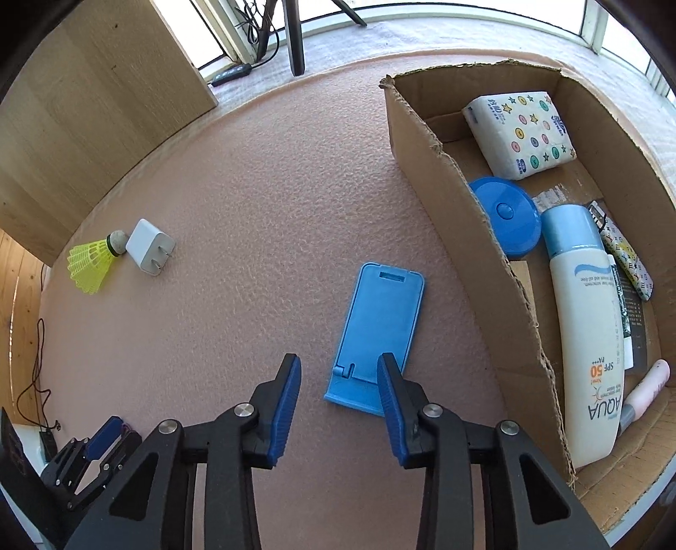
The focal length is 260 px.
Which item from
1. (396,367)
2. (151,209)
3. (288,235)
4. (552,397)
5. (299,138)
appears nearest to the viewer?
(552,397)

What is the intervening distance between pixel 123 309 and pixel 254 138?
21.7cm

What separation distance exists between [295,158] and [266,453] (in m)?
0.195

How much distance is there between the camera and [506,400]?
11.0 cm

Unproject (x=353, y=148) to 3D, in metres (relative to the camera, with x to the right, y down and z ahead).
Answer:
(0.010, -0.108, 0.174)

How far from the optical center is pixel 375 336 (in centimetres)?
13.5

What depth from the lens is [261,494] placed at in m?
0.129

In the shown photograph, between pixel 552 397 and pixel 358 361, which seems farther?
pixel 358 361

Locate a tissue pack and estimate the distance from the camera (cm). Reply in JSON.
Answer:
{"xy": [519, 133], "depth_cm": 10.6}

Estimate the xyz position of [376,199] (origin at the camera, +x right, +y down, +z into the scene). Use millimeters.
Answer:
(24, -60, 158)

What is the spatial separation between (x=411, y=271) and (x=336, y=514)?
155mm

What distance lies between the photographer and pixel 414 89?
11.6 centimetres

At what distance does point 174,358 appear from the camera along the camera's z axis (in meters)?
0.168

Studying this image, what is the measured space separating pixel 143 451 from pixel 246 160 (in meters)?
0.222

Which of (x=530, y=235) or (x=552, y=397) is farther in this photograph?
(x=530, y=235)

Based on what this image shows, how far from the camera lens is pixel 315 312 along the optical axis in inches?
5.92

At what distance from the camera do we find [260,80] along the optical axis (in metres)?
0.246

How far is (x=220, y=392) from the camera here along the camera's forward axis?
152 mm
